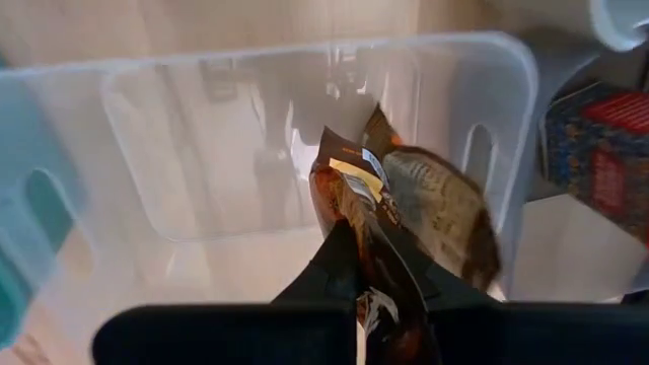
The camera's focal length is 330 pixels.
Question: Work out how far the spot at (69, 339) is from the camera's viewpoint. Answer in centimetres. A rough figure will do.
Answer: 26 cm

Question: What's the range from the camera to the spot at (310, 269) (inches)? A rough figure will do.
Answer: 3 in

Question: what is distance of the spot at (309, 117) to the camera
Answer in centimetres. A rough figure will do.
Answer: 21 cm

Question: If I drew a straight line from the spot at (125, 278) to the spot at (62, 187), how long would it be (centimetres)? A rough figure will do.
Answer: 8 cm

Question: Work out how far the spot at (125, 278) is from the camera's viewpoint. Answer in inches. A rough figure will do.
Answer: 10 in

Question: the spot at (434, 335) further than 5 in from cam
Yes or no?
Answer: No

